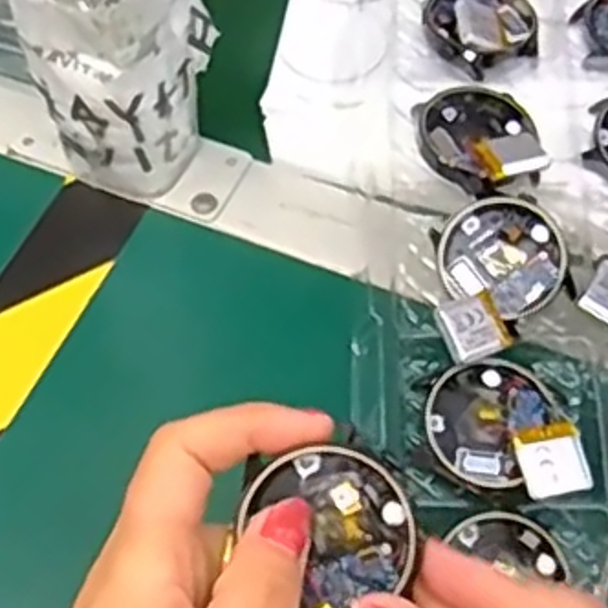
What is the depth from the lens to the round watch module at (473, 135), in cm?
39.1
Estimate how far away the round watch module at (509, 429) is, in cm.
35.0
